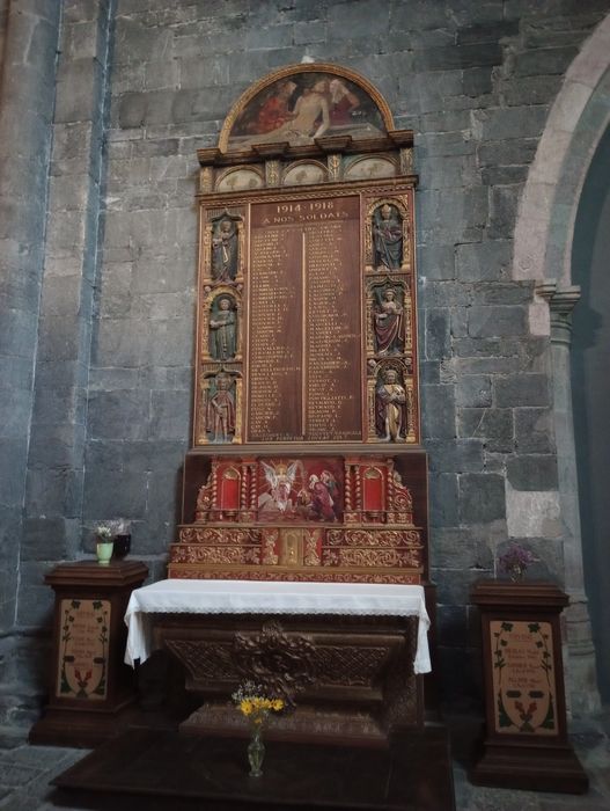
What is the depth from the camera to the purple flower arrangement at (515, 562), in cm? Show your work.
Edge pixels: (527, 547), (502, 578)
Actual size across the line of sight ~ 25.7 cm
Size in the image = sqrt((527 - 502)**2 + (578 - 547)**2) = 40 px
Focal length ~ 680 px
Depth = focal length * actual size / size in the image = 680 * 25.7 / 40 = 436.9 cm
